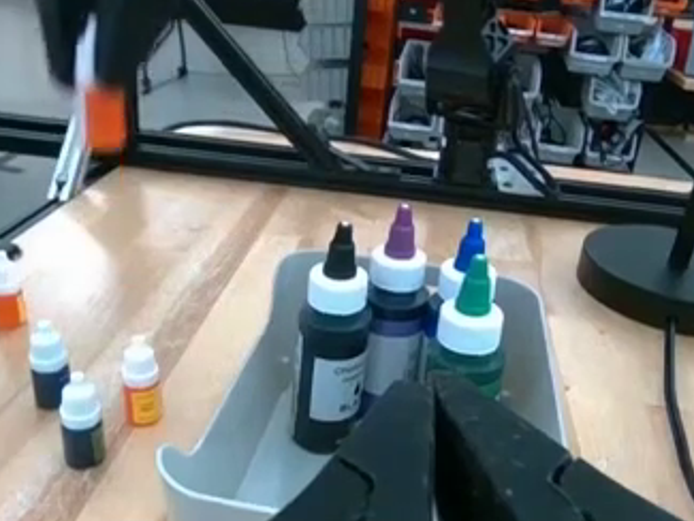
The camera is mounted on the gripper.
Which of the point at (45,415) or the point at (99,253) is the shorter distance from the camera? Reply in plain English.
The point at (45,415), it seems.
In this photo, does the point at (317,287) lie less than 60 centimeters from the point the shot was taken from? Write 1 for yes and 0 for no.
1
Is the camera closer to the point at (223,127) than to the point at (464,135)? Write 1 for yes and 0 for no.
0
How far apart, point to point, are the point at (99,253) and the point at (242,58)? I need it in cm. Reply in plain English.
~24.7 centimeters
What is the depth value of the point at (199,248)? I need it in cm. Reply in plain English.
Roughly 56.6 centimeters from the viewpoint.
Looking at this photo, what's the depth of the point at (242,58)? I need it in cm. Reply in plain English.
Maybe 67.6 centimeters.
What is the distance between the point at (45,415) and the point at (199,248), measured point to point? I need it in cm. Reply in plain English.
approx 22.3 centimeters
